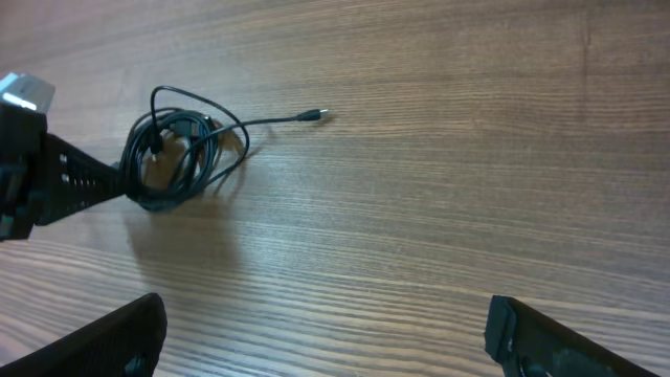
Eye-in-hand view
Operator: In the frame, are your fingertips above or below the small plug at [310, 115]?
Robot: below
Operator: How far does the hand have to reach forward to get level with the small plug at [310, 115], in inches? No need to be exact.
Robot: 10
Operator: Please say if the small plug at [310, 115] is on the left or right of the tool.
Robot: left
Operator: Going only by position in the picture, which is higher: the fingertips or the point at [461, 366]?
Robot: the fingertips
